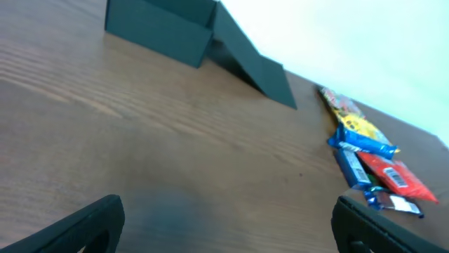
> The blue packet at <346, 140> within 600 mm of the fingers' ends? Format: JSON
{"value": true}
